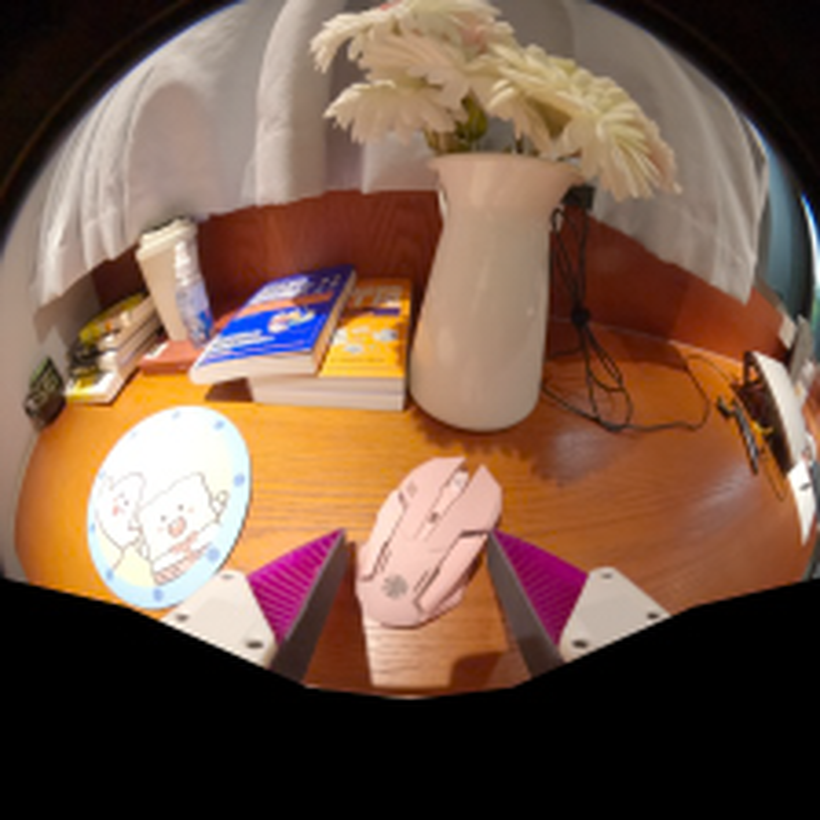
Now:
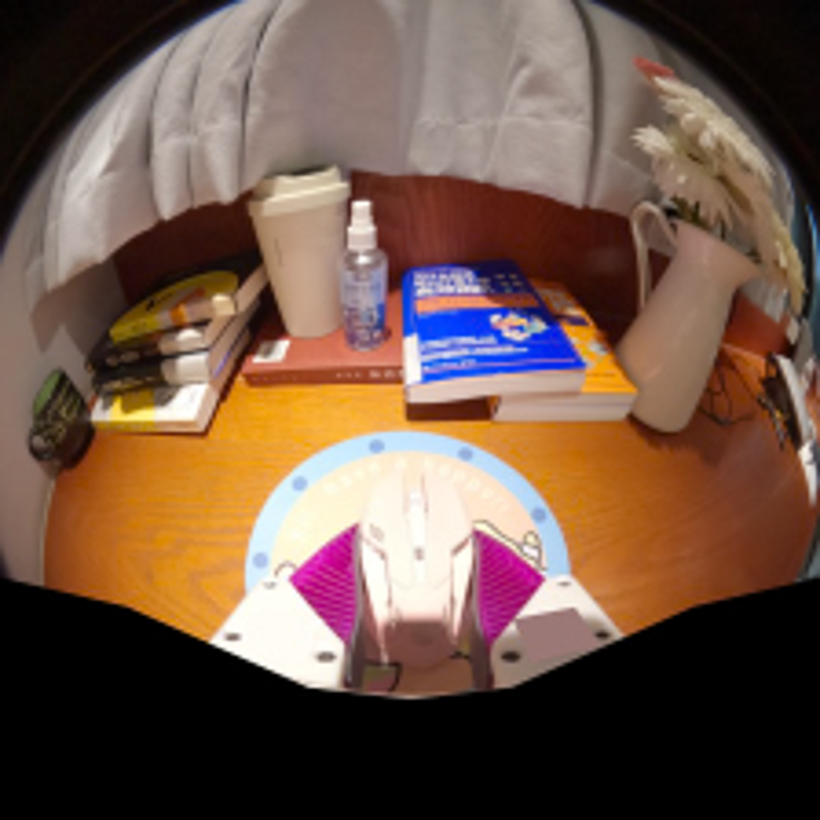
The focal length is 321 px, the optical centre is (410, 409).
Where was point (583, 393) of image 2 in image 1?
[324, 376]
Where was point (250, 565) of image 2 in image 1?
[96, 482]
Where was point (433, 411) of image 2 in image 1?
[222, 394]
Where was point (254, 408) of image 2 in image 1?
[140, 388]
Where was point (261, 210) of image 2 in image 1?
[139, 257]
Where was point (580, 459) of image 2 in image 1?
[314, 442]
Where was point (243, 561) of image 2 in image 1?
[94, 479]
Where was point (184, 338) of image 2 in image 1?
[108, 341]
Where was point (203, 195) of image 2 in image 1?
[106, 253]
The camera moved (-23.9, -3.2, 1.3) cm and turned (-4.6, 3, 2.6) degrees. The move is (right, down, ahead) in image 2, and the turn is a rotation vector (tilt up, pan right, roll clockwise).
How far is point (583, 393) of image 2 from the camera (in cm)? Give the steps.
Same point in image 1: (324, 376)
Lens distortion: too large to triangulate
Depth by eye ≈ 24.9 cm
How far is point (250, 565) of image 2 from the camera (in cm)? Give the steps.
Same point in image 1: (96, 482)
Lens distortion: too large to triangulate
Depth by eye ≈ 18.0 cm
